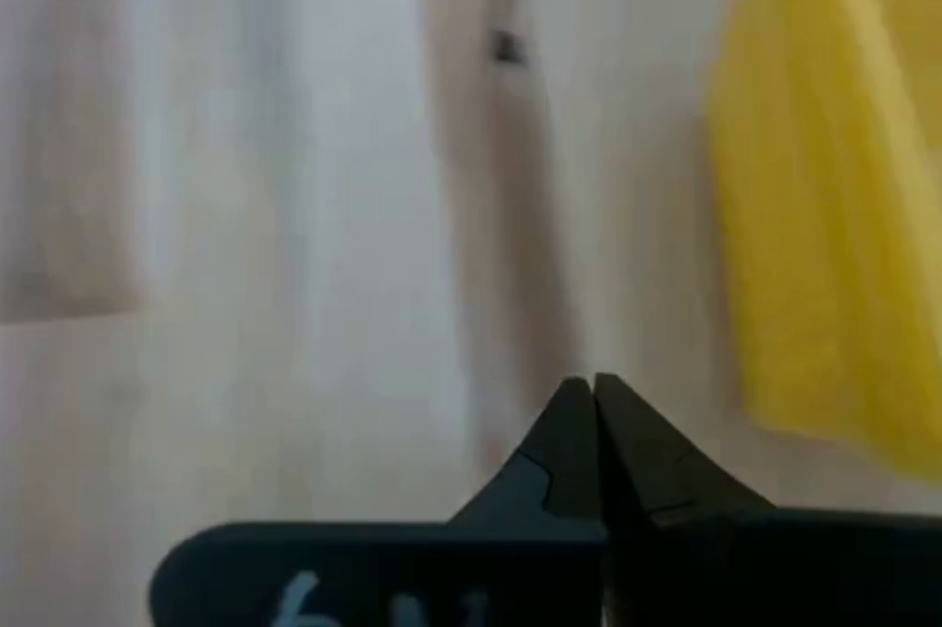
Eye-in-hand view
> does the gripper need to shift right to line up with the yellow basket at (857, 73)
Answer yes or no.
yes
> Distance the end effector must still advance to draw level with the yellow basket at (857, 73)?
~16 mm
